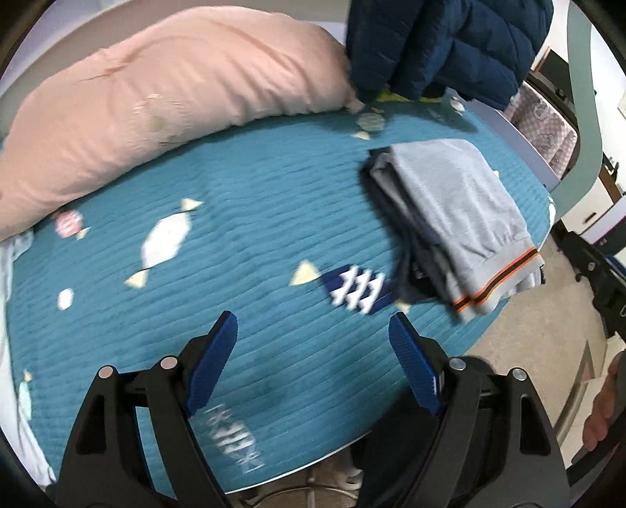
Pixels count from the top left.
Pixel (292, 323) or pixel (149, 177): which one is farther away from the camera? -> pixel (149, 177)
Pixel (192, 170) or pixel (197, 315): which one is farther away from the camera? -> pixel (192, 170)
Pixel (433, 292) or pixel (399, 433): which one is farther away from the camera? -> pixel (433, 292)
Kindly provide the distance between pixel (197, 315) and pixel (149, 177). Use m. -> 0.288 m
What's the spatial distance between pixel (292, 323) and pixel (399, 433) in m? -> 0.207 m
